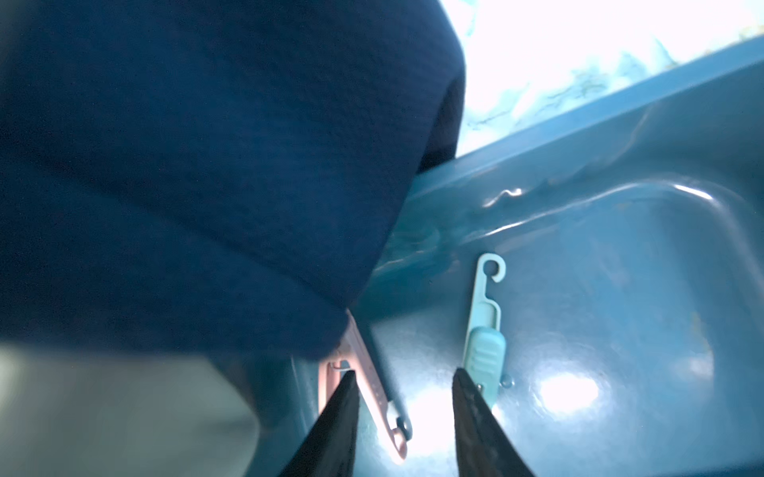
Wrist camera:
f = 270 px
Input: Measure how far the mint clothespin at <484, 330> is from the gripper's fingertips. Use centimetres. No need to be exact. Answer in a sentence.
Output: I'd put it at 4 cm.
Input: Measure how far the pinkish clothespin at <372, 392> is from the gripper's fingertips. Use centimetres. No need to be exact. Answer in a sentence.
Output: I'd put it at 3 cm.
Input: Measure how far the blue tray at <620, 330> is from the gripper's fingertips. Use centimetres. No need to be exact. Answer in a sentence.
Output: I'd put it at 10 cm.
